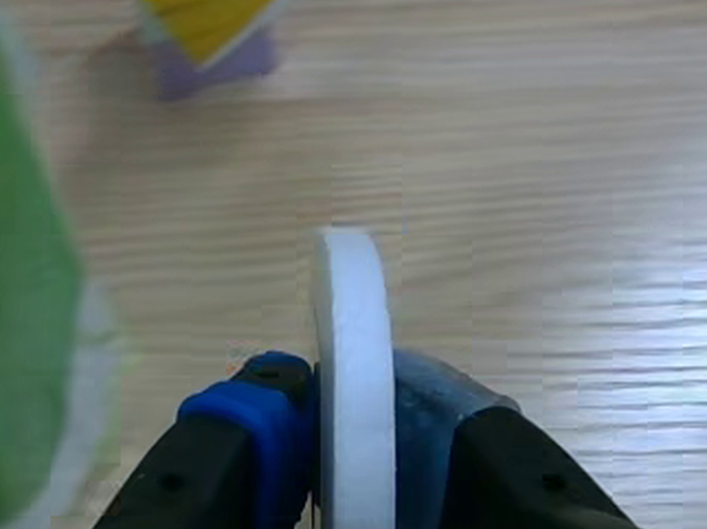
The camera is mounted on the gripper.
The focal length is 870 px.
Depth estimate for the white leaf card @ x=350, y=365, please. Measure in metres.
It's about 0.132 m away.
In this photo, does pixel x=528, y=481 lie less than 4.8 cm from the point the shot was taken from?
No
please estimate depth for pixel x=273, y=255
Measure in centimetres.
Around 20.3 cm.
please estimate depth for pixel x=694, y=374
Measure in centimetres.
Roughly 18.5 cm.
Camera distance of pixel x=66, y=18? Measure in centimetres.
24.8 cm.
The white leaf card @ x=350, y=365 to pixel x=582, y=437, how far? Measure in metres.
roughly 0.069 m
